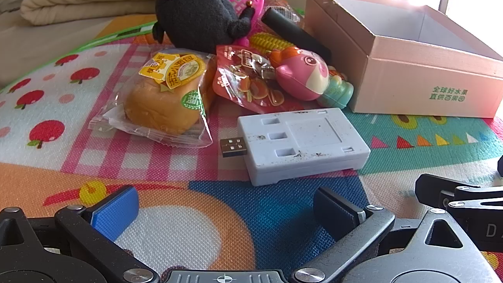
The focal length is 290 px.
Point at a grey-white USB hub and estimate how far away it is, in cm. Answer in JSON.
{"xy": [301, 146], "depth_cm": 16.7}
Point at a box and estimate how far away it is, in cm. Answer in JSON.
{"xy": [413, 59], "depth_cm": 18.9}
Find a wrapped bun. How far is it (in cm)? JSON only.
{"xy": [165, 102], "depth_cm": 18.3}
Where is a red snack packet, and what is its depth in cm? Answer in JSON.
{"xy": [246, 82], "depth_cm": 21.0}
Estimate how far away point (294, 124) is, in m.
0.183
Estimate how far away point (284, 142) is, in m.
0.170
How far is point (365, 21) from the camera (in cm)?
35.4
